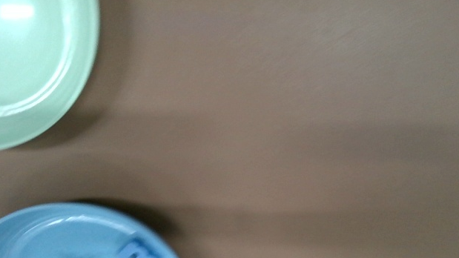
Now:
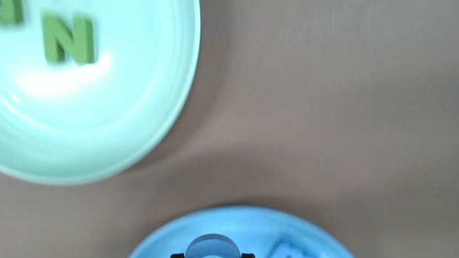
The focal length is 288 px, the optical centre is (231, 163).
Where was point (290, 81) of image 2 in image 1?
[181, 95]
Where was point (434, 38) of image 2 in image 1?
[298, 97]
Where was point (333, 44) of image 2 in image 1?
[223, 76]
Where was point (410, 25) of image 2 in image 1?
[283, 82]
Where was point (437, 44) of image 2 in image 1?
[299, 103]
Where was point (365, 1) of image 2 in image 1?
[255, 51]
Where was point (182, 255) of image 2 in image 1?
on the gripper
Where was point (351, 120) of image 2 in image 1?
[223, 141]
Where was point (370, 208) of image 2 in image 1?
[222, 214]
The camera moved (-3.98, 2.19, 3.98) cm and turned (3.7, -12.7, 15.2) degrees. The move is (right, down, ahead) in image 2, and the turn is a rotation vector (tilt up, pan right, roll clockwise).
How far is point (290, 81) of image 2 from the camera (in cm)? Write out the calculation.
Same point in image 1: (181, 95)
Lens distortion: small
Without the rotation = (181, 95) rotated by (-3.7, 12.7, -15.2) degrees = (232, 122)
Parallax in x = 232 − 290 = -58 px
Pixels from centre = 232 − 231 = 1 px
Depth = (focal length × move right − pixels from centre × move ahead) / parallax = (288 × (-3.98) − 1 × 3.98) / (-58) = (-1146.24 − 3.98) / (-58) = -1150.22 / (-58) = 19.8 cm
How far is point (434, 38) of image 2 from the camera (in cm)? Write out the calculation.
Same point in image 1: (298, 97)
Lens distortion: small
Without the rotation = (298, 97) rotated by (-3.7, 12.7, -15.2) degrees = (349, 87)
Parallax in x = 349 − 434 = -85 px
Pixels from centre = 349 − 231 = 118 px
Depth = (focal length × move right − pixels from centre × move ahead) / parallax = (288 × (-3.98) − 118 × 3.98) / (-85) = (-1146.24 − 469.64) / (-85) = -1615.88 / (-85) = 19.0 cm
